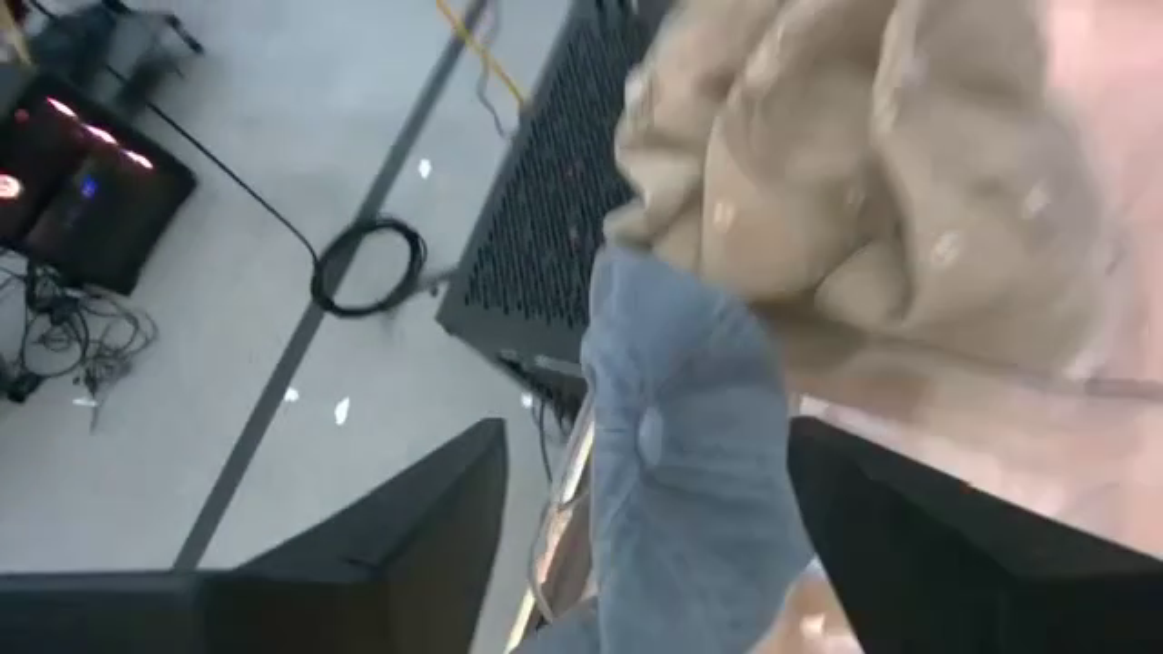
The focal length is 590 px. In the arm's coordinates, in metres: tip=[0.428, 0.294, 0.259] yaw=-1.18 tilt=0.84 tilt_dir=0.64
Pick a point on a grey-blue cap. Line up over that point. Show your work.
Grey-blue cap: at (687, 476)
Where the gripper would land: (680, 491)
Error right in the picture ≈ 0.002 m
Error up in the picture ≈ 0.004 m
Picture right, in the arm's axes = (cos(yaw), sin(yaw)) = (cos(-1.18), sin(-1.18)) = (0.381, -0.925)
Picture up, in the arm's axes = (-sin(yaw), cos(yaw)) = (0.925, 0.381)
Move = error right × picture right + error up × picture up = 0.002 × (0.381, -0.925) + 0.004 × (0.925, 0.381) = (0.004, 0.000) m
Goal = tip + move = (0.428, 0.294) + (0.004, 0.000) = (0.432, 0.294) m
Distance to move = √(0.004² + 0.000²) = 0.004 m
Already lined up (within 0.02 m)? 0.004 < 0.02, so yes
